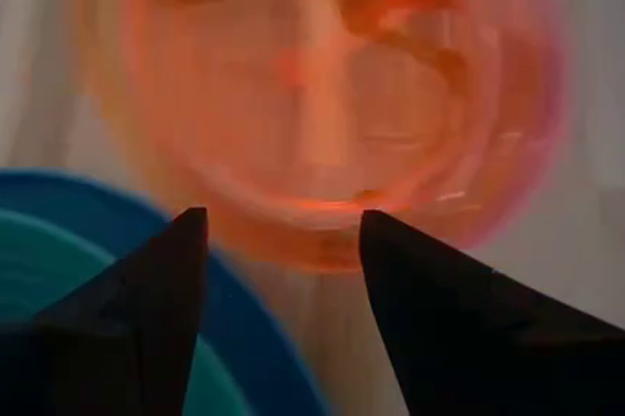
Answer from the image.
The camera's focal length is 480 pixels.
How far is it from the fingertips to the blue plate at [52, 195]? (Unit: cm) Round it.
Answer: 11
